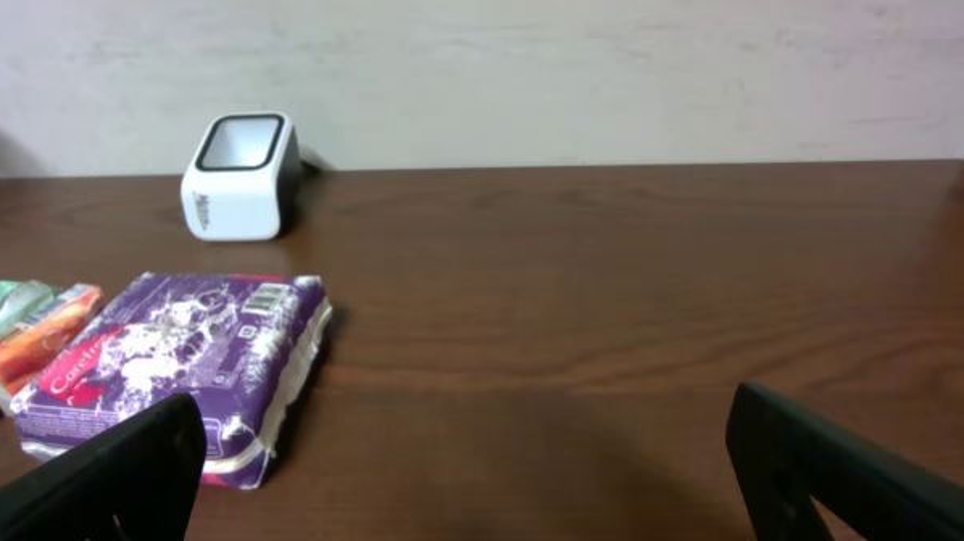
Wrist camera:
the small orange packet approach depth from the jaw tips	16 centimetres
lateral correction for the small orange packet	Left
